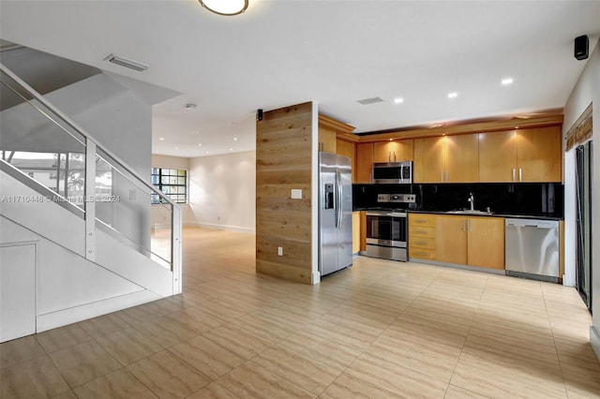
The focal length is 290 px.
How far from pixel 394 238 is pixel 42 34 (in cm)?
546

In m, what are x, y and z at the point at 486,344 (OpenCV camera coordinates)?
(1.63, 1.27, 2.56)

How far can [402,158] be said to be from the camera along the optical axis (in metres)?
5.81

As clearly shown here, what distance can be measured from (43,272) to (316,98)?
3.54m

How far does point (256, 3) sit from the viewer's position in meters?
1.97

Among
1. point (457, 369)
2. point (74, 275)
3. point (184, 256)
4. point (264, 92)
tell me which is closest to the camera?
point (457, 369)

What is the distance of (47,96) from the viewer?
3588 mm

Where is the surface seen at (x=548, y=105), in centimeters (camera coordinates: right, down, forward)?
(353, -134, 414)

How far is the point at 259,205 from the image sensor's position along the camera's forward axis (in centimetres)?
474

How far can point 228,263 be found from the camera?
539 centimetres

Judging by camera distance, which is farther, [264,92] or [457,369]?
[264,92]

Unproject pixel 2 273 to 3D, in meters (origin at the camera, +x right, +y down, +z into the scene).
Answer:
(-2.56, 0.64, 2.51)

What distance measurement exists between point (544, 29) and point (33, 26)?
155 inches

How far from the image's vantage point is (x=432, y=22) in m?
2.18

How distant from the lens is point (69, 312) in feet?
9.53

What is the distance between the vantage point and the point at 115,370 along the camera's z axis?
215cm

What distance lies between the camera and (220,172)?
1013 centimetres

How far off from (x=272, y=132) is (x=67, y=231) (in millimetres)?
2858

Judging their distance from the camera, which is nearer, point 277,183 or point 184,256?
point 277,183

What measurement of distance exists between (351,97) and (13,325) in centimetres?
427

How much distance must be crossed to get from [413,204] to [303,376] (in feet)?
15.3

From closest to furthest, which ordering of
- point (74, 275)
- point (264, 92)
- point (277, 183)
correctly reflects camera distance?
point (74, 275)
point (264, 92)
point (277, 183)

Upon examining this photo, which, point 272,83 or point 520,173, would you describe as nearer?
point 272,83
